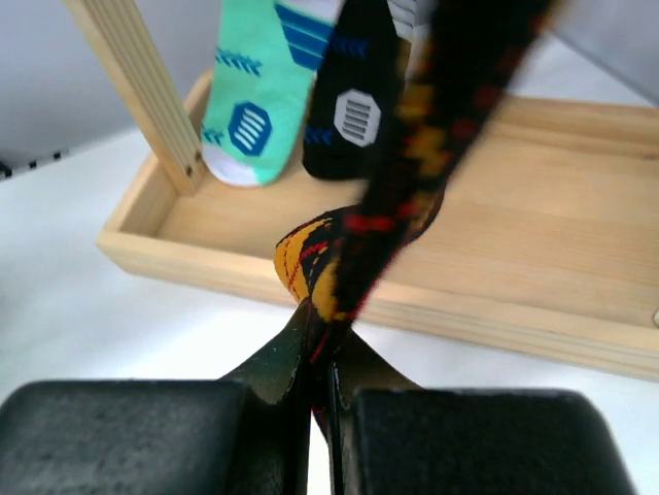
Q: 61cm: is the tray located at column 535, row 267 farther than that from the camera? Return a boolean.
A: False
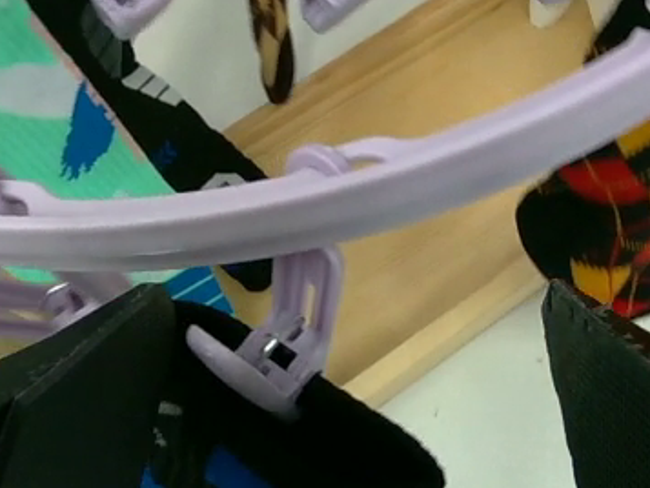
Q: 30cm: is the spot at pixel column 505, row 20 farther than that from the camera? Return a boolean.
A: True
